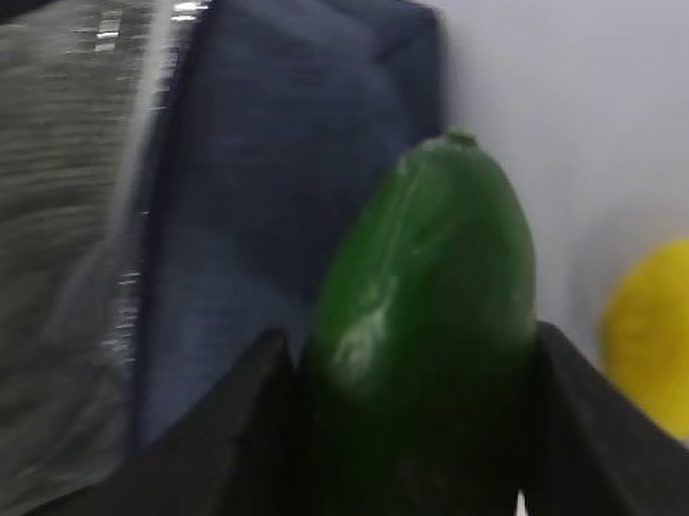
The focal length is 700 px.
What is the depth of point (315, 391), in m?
0.10
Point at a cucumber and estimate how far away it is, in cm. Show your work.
Position in the image: (414, 378)
Edges: (305, 355), (528, 383)
Span in pixels = √((528 - 305)² + (383 - 355)²) = 225 px
Physical span ≈ 3.3 cm
Depth = focal length · physical span / span in pixels = 700 · 3.3 / 225 = 10.3 cm
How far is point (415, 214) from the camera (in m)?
0.10
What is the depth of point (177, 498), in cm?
7.1
